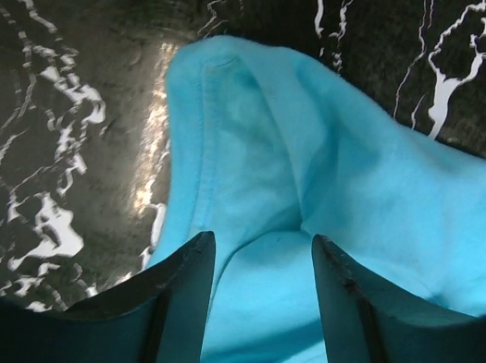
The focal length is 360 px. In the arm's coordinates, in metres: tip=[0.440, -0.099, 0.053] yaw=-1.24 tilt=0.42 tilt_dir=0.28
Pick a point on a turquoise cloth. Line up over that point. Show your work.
Turquoise cloth: pixel (286, 156)
Spot straight below the gripper: (262, 199)
Gap right in the image ≈ 0.011 m
Gap up in the image ≈ 0.025 m
Image right, in the arm's axes = (cos(yaw), sin(yaw)) = (cos(-1.24), sin(-1.24)) = (0.325, -0.946)
Image up, in the arm's axes = (-sin(yaw), cos(yaw)) = (0.946, 0.325)
Move = gap right × image right + gap up × image up = 0.011 × (0.325, -0.946) + 0.025 × (0.946, 0.325) = (0.027, -0.002) m
Goal = tip + move = (0.440, -0.099) + (0.027, -0.002) = (0.467, -0.101) m
Length of the move = √(0.027² + (-0.002)²) = 0.027 m
Lined up to begin with (within 0.02 m)? 0.027 ≥ 0.02, so no
